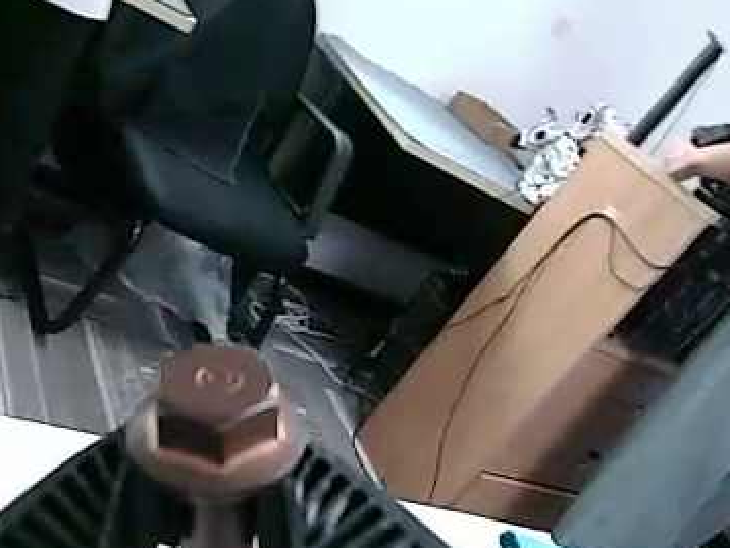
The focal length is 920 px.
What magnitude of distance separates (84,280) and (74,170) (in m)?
0.23

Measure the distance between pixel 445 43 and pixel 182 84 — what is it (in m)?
0.76

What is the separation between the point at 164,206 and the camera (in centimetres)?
162.2

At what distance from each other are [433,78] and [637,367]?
89.5 cm

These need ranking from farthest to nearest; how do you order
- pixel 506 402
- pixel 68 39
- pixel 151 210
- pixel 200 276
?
pixel 200 276 > pixel 506 402 > pixel 151 210 > pixel 68 39

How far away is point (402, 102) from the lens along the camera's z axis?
208.4 cm

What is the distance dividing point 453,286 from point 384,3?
69.3 centimetres

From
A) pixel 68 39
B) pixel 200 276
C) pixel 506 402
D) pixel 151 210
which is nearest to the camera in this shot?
pixel 68 39

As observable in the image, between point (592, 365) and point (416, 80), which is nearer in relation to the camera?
point (592, 365)

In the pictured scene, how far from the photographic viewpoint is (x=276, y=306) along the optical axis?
187.6cm

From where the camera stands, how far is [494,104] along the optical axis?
8.023 feet

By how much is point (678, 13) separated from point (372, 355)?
1174mm

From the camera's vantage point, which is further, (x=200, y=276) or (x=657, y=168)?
(x=200, y=276)

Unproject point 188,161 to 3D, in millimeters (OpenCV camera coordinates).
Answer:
(-349, -223, 1804)

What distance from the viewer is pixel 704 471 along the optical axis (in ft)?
5.56

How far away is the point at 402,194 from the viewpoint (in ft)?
7.80

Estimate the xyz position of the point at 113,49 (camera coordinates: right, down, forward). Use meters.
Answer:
(-0.475, -0.425, 1.705)

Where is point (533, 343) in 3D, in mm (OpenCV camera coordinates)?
(325, 135, 1847)

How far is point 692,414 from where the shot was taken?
1680 mm

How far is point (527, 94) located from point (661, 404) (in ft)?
3.34

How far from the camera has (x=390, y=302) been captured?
268.2 cm

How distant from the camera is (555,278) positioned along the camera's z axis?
1846 millimetres

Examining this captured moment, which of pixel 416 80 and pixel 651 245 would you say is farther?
pixel 416 80
